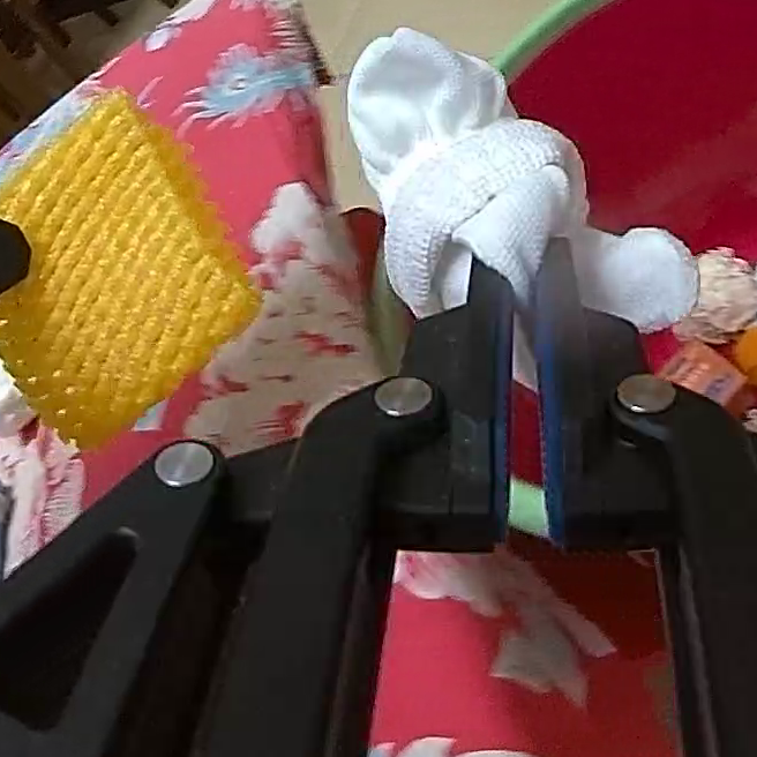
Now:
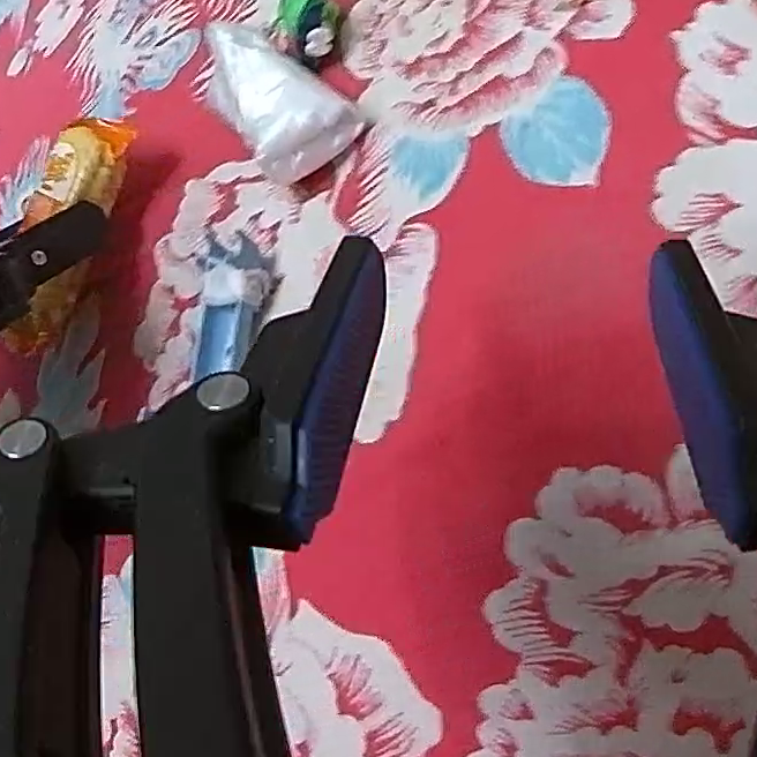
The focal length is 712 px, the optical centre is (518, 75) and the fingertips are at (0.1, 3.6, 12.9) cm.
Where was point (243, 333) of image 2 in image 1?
out of view
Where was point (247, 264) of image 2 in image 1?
out of view
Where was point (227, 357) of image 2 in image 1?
out of view
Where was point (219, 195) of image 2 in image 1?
out of view
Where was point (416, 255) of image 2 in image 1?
[75, 480]
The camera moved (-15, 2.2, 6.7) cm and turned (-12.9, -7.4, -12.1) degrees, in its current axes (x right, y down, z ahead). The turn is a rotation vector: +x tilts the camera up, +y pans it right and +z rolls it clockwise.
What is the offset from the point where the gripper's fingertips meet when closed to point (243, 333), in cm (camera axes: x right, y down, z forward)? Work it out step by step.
Same point in image 1: out of view, so can't triangulate
Depth by eye ≈ 19.7 cm
Right of the camera ≈ -8.5 cm
Down from the camera ≈ 7.9 cm
Offset = (right, down, depth) - fingertips = (-8.5, 7.9, 19.7) - (0.1, 3.6, 12.9) = (-8.6, 4.3, 6.8) cm
Would the fingertips close on that exact spot? no
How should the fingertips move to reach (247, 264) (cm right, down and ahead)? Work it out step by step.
Same point in image 1: out of view, so can't triangulate
Depth by eye ≈ 20.6 cm
Right of the camera ≈ -8.5 cm
Down from the camera ≈ 5.9 cm
Offset = (right, down, depth) - fingertips = (-8.5, 5.9, 20.6) - (0.1, 3.6, 12.9) = (-8.6, 2.3, 7.7) cm
Would the fingertips close on that exact spot? no
